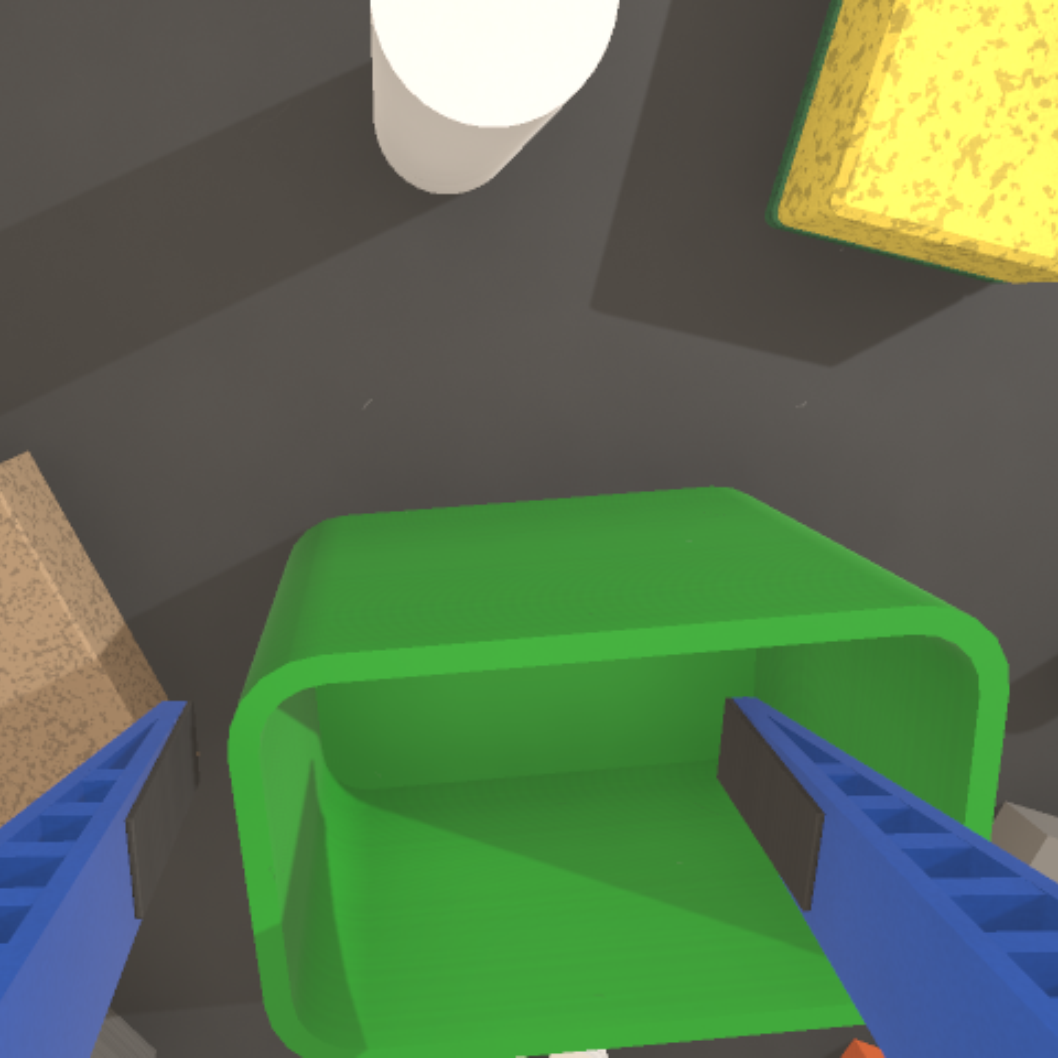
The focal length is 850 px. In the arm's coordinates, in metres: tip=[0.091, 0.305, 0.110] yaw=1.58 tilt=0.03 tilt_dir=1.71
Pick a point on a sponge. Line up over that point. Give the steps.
Sponge: pixel (964, 137)
Going straight down, the gripper lands at: (433, 589)
Error right in the picture ≈ 0.105 m
Error up in the picture ≈ 0.108 m
Picture right, in the arm's axes = (cos(yaw), sin(yaw)) = (cos(1.58), sin(1.58)) = (-0.009, 1.000)
Picture up, in the arm's axes = (-sin(yaw), cos(yaw)) = (-1.000, -0.009)
Move = error right × picture right + error up × picture up = 0.105 × (-0.009, 1.000) + 0.108 × (-1.000, -0.009) = (-0.109, 0.104) m
New position = tip + move = (0.091, 0.305) + (-0.109, 0.104) = (-0.018, 0.409) m
Distance to move = √((-0.109)² + 0.104²) = 0.151 m
Lined up before the move (within 0.02 m)? 0.151 ≥ 0.02, so no
